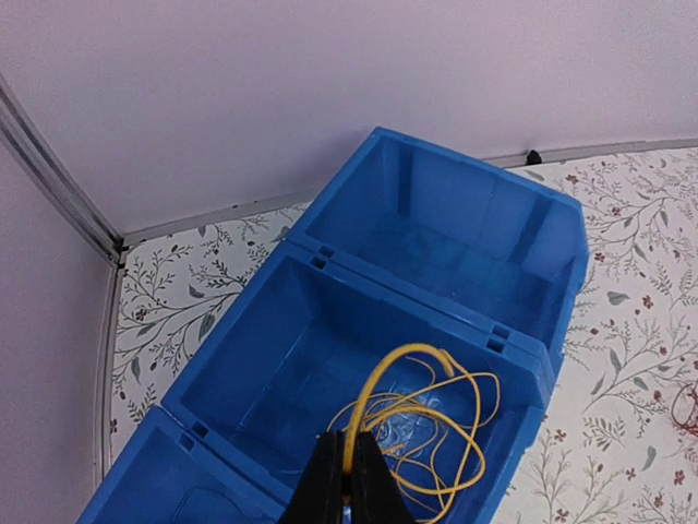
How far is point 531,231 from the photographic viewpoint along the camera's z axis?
32.2 centimetres

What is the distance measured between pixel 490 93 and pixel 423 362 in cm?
31.9

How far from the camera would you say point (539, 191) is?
0.285m

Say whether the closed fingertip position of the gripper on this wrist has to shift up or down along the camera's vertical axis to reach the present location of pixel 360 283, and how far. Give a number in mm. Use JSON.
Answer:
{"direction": "up", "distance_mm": 34}

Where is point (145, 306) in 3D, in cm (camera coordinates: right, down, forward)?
(-23.4, 5.8, 39.0)

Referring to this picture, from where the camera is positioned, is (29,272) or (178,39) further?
(29,272)

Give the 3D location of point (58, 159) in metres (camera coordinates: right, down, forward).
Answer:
(-0.345, -0.116, 0.345)

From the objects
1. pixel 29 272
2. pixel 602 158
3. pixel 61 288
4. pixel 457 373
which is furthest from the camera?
pixel 602 158

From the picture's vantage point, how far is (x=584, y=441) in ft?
0.873

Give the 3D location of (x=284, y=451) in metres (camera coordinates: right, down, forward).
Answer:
(-0.054, 0.169, 0.291)

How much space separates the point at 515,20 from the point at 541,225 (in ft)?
0.731

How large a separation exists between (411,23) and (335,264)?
24.9 centimetres

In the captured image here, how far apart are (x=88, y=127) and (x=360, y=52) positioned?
0.997ft

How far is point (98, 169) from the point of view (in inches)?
14.80

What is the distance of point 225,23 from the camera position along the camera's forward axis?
0.920 feet

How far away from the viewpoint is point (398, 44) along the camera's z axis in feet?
1.079

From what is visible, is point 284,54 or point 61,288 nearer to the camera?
point 284,54

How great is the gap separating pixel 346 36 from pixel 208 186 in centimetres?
24.6

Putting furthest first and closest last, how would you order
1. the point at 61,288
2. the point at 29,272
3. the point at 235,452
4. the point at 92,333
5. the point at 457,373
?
the point at 92,333 → the point at 61,288 → the point at 29,272 → the point at 457,373 → the point at 235,452

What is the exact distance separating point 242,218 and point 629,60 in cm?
56.7

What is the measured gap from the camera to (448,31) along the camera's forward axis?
322mm

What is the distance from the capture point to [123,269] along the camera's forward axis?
441mm

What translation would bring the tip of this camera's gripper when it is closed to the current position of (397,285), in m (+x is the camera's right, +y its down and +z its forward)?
(0.035, -0.032, 0.156)

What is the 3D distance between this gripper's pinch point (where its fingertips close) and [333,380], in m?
0.240

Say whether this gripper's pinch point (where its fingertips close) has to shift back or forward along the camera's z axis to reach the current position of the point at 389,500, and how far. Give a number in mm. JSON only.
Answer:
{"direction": "back", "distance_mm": 33}

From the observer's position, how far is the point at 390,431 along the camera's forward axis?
29.3cm

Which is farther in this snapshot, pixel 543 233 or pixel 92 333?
pixel 92 333
